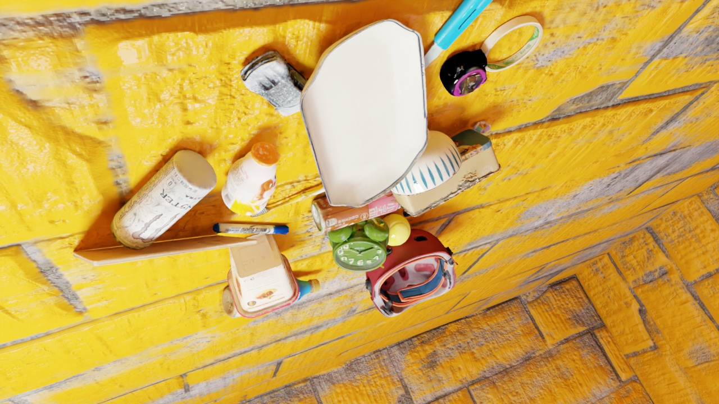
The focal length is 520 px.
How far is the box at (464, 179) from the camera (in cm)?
82.1
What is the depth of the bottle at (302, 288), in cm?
110.1
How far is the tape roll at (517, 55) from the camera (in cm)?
67.0
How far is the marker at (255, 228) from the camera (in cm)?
84.2
